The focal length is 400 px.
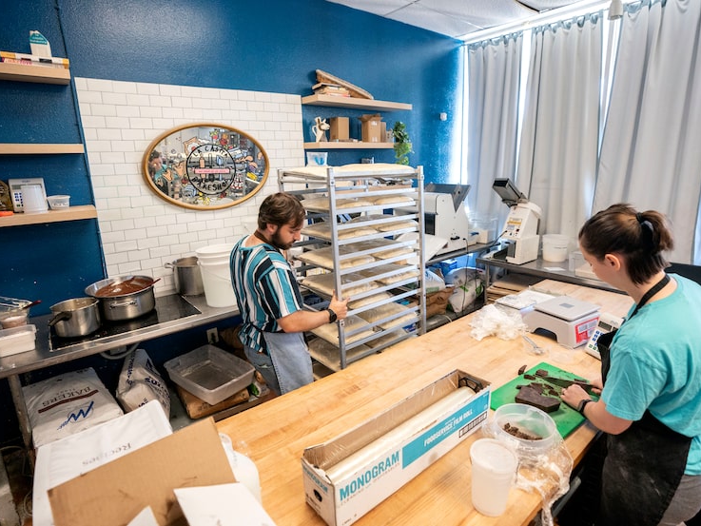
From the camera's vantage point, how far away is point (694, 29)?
10.1 ft

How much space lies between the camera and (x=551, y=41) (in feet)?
13.0

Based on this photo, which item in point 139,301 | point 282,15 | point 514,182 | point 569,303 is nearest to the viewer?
point 569,303

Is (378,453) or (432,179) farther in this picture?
(432,179)

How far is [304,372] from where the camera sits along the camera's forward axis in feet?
7.37

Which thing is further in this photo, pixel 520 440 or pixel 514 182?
pixel 514 182

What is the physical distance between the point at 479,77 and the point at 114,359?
15.5 feet

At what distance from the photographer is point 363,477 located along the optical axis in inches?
41.8

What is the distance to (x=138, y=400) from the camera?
2.69 metres

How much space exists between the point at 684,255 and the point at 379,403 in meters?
3.27

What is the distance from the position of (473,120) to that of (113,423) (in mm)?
4864

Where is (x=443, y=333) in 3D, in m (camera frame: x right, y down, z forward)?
(0.53, 0.40, 2.23)

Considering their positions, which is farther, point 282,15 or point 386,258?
point 282,15

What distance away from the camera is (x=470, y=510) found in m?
1.11

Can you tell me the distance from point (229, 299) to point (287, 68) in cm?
209

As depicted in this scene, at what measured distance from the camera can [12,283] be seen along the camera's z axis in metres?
2.69

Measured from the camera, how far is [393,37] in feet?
13.7

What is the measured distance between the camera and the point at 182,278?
122 inches

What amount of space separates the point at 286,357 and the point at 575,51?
157 inches

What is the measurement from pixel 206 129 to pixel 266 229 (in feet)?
5.24

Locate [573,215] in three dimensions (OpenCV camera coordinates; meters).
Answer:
(2.33, -0.50, 4.02)

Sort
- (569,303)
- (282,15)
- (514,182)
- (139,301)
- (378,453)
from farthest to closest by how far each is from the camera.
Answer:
(514,182), (282,15), (139,301), (569,303), (378,453)

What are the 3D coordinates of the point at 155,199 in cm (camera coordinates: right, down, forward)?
(-148, -48, 308)
